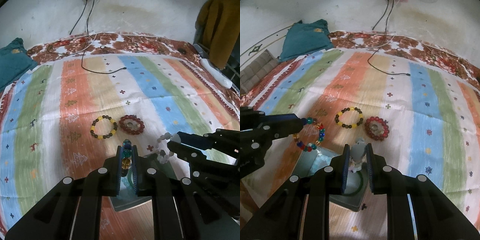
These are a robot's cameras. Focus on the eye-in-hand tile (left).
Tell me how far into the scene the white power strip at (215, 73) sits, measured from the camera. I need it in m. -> 0.695 meters.
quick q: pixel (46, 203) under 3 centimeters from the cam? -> No.
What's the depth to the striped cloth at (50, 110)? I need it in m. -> 0.330 meters.
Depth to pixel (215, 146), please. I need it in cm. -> 11.2 centimeters.
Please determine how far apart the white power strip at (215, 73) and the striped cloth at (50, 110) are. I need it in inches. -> 48.0 inches.
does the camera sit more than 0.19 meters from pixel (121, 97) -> Yes.
